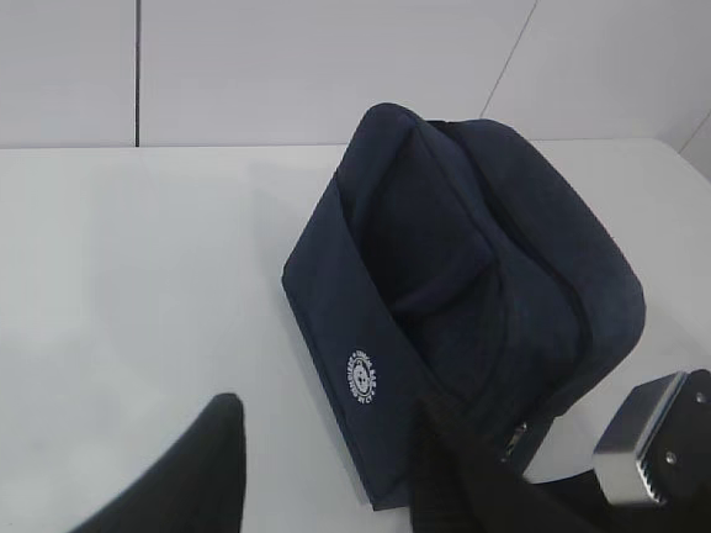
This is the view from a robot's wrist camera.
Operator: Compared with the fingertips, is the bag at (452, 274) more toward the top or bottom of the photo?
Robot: top
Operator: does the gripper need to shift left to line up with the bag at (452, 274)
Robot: nope
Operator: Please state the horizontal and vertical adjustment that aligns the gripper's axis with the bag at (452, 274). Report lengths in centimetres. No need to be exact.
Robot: 7 centimeters to the right; 5 centimeters down
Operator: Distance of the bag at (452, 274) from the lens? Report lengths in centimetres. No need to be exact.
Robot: 33 centimeters
